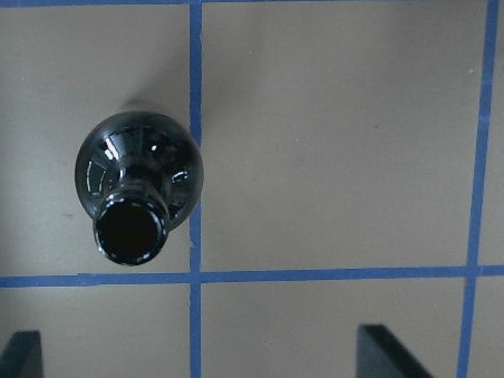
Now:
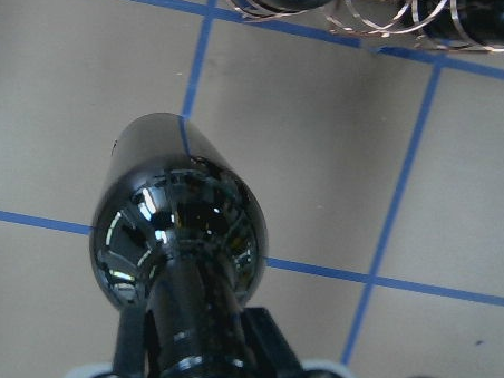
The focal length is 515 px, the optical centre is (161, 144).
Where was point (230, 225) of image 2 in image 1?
moved
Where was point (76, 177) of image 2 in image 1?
[367, 217]
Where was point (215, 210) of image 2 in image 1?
moved
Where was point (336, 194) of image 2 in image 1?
out of view
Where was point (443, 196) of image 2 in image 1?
out of view
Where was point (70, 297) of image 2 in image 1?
hidden
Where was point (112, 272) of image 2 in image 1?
moved
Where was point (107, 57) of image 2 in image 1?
[384, 70]
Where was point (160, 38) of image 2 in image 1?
[441, 35]
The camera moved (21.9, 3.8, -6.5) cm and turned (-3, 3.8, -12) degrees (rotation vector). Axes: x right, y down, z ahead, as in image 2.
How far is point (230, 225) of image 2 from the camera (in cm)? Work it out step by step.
Same point in image 1: it moved, so can't triangulate
Estimated depth ≈ 19.6 cm
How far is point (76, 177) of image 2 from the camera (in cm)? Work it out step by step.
Same point in image 1: (367, 217)
Lens distortion: small
Without the rotation = (367, 217) rotated by (3, -3.8, 12) degrees = (311, 225)
Parallax in x = 311 - 76 = 235 px
Pixels from centre = 311 - 161 = 150 px
Depth = (focal length * move right - pixels from centre * move ahead) / parallax = (515 * 21.9 - 150 * (-6.5)) / 235 = (11278.5 - (-975)) / 235 = 12253.5 / 235 = 52.1 cm
